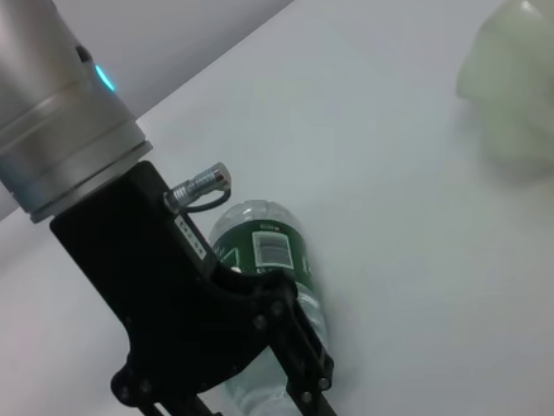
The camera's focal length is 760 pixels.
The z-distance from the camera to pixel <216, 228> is 461 millimetres.
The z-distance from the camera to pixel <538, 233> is 405 millimetres.
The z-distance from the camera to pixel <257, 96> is 703 millimetres.
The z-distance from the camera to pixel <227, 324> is 309 millimetres.
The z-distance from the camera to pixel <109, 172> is 289 millimetres.
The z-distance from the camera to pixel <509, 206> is 431 millimetres.
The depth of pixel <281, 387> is 362 millimetres.
